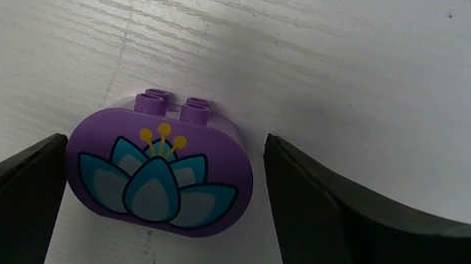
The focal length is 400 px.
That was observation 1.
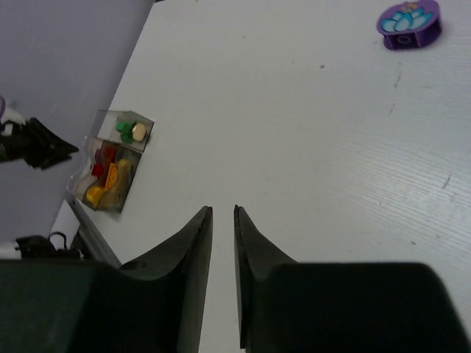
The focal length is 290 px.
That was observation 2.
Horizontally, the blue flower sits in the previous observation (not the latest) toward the left.
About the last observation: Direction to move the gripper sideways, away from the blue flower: left.
